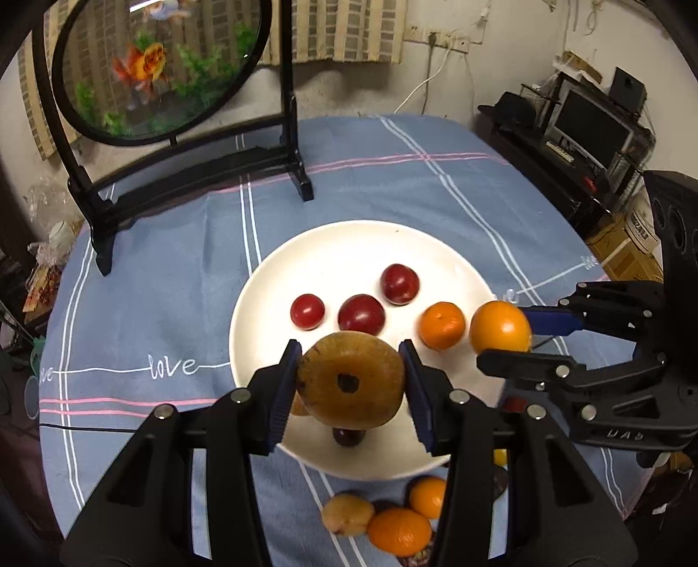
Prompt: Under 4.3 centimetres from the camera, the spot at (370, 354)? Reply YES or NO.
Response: NO

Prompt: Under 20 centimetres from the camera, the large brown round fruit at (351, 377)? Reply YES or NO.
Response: YES

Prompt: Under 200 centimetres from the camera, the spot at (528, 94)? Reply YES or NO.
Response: YES

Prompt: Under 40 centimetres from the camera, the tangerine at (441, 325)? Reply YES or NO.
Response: YES

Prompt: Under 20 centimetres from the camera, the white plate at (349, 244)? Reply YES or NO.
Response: NO

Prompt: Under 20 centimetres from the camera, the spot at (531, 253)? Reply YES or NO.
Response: NO

